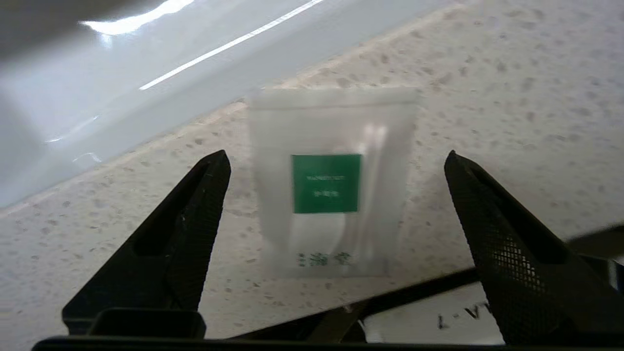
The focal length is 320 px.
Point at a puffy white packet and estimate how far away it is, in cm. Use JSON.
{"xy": [332, 134], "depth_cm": 13.2}
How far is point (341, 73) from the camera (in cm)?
12.4
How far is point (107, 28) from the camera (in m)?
0.237
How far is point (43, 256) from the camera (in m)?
0.169
